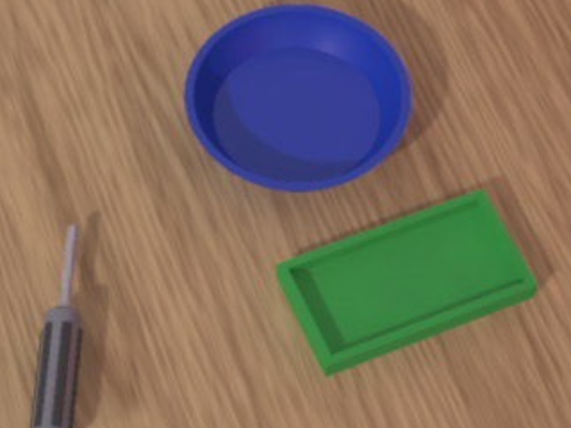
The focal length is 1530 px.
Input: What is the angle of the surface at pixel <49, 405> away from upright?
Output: 83 degrees.
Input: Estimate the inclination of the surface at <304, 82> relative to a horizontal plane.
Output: 0 degrees.
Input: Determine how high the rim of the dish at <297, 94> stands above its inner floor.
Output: 1.7 cm.
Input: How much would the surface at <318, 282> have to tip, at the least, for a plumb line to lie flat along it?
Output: 90 degrees.
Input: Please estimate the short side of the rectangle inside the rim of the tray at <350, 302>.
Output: 5.0 cm.
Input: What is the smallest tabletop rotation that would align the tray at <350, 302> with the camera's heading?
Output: 65 degrees.
